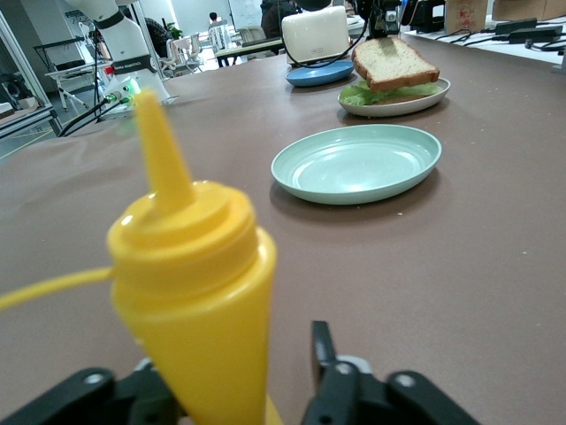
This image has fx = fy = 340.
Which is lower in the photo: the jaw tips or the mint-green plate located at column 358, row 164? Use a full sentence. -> In the photo, the jaw tips appear lower than the mint-green plate located at column 358, row 164.
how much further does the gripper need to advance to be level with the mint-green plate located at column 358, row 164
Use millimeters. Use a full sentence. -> The approach-axis offset between the TCP and the mint-green plate located at column 358, row 164 is 273 millimeters.
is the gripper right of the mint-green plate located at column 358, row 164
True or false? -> False.
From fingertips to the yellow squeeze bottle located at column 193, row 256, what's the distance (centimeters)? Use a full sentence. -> From the fingertips, the distance to the yellow squeeze bottle located at column 193, row 256 comes to 10.7 centimeters.
